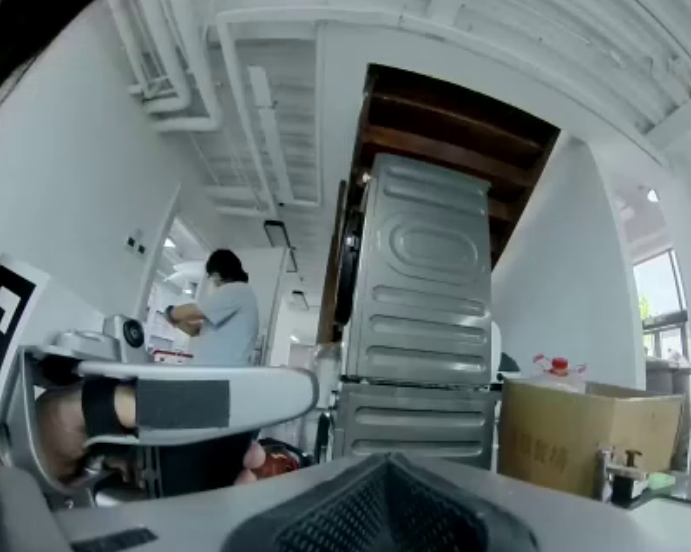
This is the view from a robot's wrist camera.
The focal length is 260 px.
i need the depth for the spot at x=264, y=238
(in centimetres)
approximately 307.2cm

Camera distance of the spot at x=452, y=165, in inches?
approximately 61.4in

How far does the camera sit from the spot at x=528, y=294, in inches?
approximately 59.1in

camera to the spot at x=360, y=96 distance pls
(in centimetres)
approximately 137.0cm

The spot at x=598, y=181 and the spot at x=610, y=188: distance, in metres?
approximately 0.081m

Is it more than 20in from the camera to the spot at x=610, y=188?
yes

